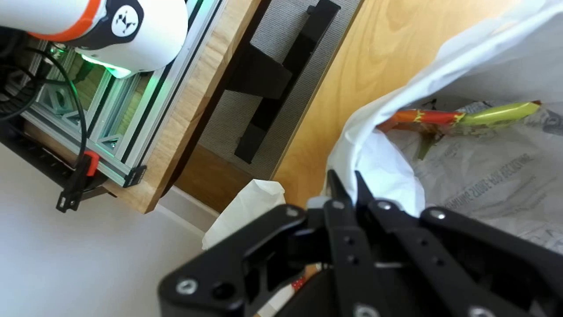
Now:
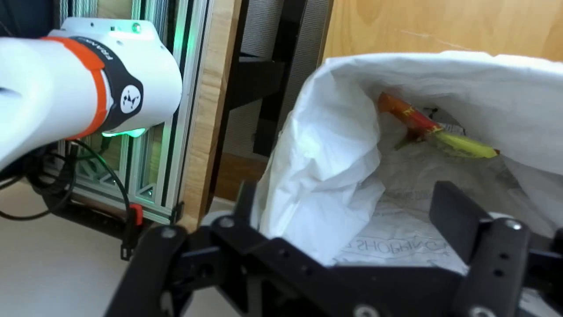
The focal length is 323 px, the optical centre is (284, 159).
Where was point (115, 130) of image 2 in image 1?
[97, 55]
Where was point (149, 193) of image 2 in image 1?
[112, 145]
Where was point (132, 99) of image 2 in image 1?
[127, 23]
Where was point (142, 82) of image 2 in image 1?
[144, 9]
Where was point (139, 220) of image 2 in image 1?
[91, 170]
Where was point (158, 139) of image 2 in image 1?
[140, 91]
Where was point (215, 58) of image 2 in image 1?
[228, 24]
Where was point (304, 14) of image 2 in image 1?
[323, 36]
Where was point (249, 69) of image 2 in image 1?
[257, 58]
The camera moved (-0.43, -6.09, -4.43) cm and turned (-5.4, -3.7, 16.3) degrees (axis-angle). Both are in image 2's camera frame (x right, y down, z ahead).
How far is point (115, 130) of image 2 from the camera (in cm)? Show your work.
Same point in image 1: (97, 55)
Lens distortion: small
Corrected for the turn = (97, 55) rotated by (5.4, 3.7, -16.3) degrees = (94, 79)
Parallax in y = 79 - 130 = -51 px
Pixels from centre = 79 - 159 = -80 px
Depth = (focal length * move down - pixels from centre * move ahead) / parallax = (323 * (-6.09) - (-80) * (-4.43)) / (-51) = (-1967.07 - 354.4) / (-51) = -2321.47 / (-51) = 45.5 cm
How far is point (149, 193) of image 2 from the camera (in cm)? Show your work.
Same point in image 1: (112, 145)
Lens distortion: small
Corrected for the turn = (112, 145) rotated by (5.4, 3.7, -16.3) degrees = (136, 160)
Parallax in y = 160 - 193 = -33 px
Pixels from centre = 160 - 159 = 1 px
Depth = (focal length * move down - pixels from centre * move ahead) / parallax = (323 * (-6.09) - 1 * (-4.43)) / (-33) = (-1967.07 - (-4.43)) / (-33) = -1962.64 / (-33) = 59.5 cm
